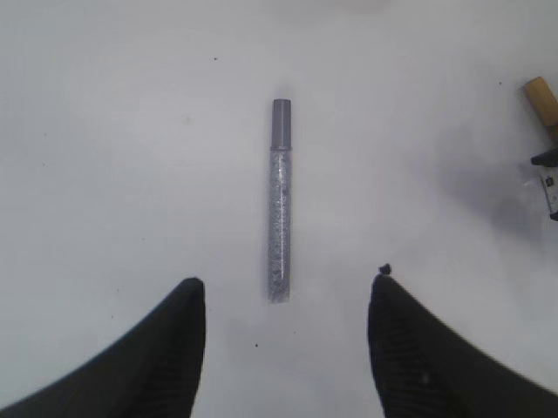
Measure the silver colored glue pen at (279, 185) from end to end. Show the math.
Real size ≈ 12.9 cm
Edges: (278, 302), (281, 99)
Size in pixels = √((281 − 278)² + (302 − 99)²) = 203 px
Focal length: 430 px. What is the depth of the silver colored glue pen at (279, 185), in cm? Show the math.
Distance from the camera = focal length × real size ÷ size in pixels = 430 × 12.9 ÷ 203 = 27.3 cm
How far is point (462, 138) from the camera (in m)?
0.290
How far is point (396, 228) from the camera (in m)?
0.287
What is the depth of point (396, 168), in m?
0.286
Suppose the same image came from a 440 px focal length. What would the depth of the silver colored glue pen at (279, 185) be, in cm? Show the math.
Distance from the camera = focal length × real size ÷ size in pixels = 440 × 12.9 ÷ 203 = 28.0 cm
